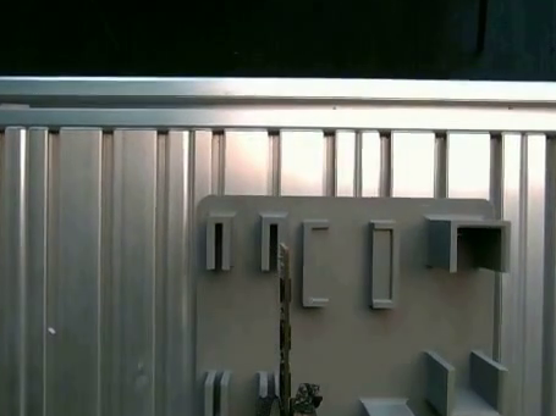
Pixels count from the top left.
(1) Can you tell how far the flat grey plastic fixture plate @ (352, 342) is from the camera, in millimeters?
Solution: Roughly 339 millimeters.
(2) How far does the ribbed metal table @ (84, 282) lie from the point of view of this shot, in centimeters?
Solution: Roughly 33.7 centimeters.
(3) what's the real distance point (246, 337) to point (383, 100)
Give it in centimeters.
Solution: Roughly 19.2 centimeters.
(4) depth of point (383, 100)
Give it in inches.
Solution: Roughly 13.7 inches.
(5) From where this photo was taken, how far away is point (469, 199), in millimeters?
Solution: Roughly 345 millimeters.
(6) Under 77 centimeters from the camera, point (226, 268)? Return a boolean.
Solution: True
